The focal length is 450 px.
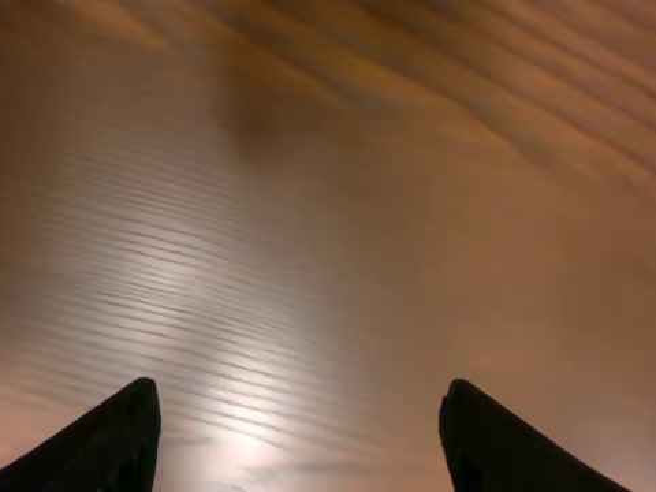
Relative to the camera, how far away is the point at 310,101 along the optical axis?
19.0cm

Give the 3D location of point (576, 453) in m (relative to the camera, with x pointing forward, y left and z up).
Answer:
(0.272, -0.147, -0.123)

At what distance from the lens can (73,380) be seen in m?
0.209

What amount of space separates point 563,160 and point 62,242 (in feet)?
0.768

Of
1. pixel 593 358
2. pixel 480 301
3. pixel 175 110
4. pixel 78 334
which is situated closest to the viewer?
pixel 175 110

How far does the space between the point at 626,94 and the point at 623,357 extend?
0.141 metres

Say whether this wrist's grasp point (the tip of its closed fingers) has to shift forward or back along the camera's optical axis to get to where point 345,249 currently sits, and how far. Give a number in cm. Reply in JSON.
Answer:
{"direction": "forward", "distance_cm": 11.7}

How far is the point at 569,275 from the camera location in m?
0.235

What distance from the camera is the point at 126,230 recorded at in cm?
19.2

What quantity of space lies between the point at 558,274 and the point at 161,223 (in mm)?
197

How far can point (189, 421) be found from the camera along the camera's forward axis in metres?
0.225

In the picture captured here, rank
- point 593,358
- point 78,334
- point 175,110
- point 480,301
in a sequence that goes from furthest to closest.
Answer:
point 593,358 > point 480,301 > point 78,334 > point 175,110

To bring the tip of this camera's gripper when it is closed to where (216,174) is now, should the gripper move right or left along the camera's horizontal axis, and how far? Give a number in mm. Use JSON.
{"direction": "left", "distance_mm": 41}

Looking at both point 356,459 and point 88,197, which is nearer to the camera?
point 88,197

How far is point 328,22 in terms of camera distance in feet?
0.597

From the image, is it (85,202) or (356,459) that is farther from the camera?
(356,459)

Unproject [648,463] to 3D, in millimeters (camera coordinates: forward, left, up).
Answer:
(283, -195, -133)

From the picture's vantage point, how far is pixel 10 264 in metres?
0.188

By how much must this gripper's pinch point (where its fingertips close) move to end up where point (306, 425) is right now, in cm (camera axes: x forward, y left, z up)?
(14.3, 0.4, -6.3)

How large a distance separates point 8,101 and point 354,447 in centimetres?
23.6

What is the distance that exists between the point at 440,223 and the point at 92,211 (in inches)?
6.28

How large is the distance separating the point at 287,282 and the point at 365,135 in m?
0.076

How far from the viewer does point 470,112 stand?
0.665 ft

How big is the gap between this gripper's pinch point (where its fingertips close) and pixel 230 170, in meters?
0.123

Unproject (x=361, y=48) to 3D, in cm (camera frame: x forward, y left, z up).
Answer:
(18.7, -1.4, 8.3)

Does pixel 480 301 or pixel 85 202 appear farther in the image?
pixel 480 301

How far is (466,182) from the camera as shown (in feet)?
0.695
